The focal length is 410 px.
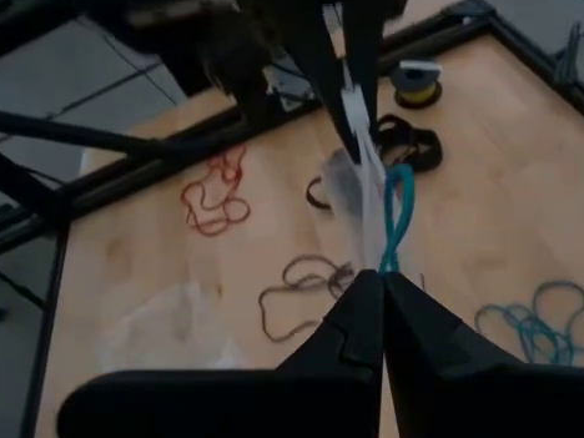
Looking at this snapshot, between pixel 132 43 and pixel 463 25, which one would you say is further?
pixel 463 25

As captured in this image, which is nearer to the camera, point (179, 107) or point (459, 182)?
point (459, 182)

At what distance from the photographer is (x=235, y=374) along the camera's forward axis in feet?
0.120

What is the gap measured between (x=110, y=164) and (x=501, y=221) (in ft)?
1.972

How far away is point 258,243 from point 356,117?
36.8 cm

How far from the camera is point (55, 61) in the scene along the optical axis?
10.364ft

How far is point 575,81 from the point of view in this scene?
1.465 ft

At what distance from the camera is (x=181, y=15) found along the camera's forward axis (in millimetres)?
178

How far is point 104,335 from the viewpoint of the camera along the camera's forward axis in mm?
527

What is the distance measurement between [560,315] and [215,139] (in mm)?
515

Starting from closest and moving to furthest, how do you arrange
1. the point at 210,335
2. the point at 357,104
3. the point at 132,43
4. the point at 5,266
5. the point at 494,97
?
1. the point at 357,104
2. the point at 132,43
3. the point at 210,335
4. the point at 494,97
5. the point at 5,266

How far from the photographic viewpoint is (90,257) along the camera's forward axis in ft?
2.039

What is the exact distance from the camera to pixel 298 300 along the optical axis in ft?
1.471

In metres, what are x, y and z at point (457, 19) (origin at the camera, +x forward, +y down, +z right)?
(0.604, -0.312, 0.258)

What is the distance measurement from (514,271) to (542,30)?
5.526 ft

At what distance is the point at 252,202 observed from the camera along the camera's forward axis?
1.839ft

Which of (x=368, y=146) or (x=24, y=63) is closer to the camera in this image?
(x=368, y=146)

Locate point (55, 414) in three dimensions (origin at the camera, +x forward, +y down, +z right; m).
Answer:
(0.485, 0.222, -0.265)

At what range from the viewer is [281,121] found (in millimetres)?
631

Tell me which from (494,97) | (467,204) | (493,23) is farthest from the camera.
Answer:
(493,23)

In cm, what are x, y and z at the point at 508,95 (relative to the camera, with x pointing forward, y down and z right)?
(49.9, -16.2, 28.3)

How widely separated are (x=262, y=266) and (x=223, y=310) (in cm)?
6.7

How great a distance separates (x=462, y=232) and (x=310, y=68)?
32.1 centimetres
